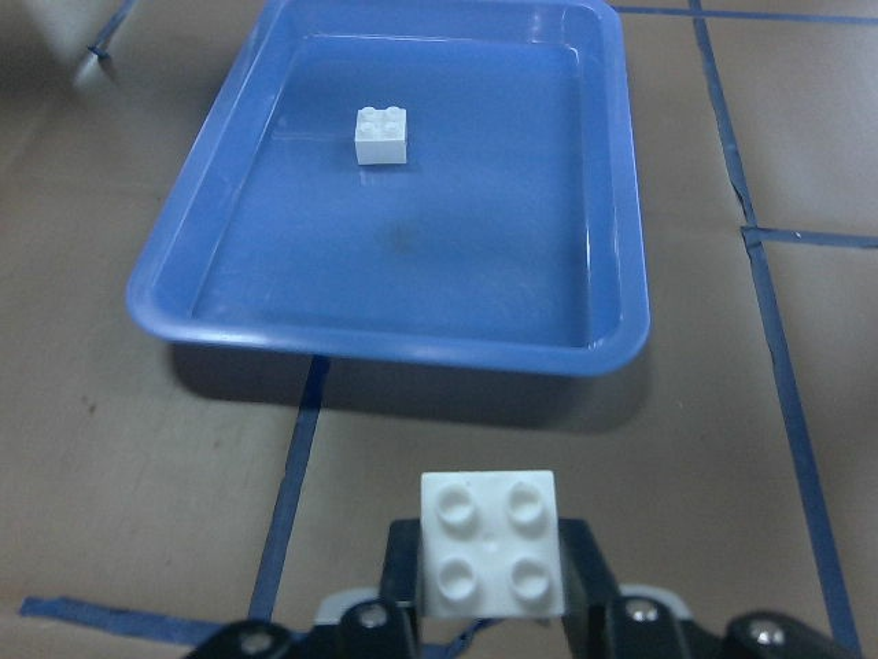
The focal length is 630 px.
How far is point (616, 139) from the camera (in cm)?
38.1
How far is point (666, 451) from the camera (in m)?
0.298
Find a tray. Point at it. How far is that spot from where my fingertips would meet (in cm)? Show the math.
Where the fingertips would meet: at (490, 563), depth ≈ 16.0 cm
Tray: at (489, 253), depth ≈ 37.2 cm
Ahead = object depth − fingertip depth = 37.2 − 16.0 = 21.2 cm
Right of the fingertips ≈ 1.4 cm
Down from the fingertips ≈ -10.2 cm
Straight-line distance = √(ahead² + right² + down²) = √(21.2² + 1.4² + (-10.2)²) = 23.6 cm
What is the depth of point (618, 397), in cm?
31.5
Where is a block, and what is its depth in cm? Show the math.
Pixel: (489, 522)
Edges: (491, 473), (494, 617)
Size in the image = √((494 − 491)² + (617 − 473)²) = 144 px
Real size ≈ 3.1 cm
Distance from the camera = focal length × real size ÷ size in the image = 630 × 3.1 ÷ 144 = 13.6 cm
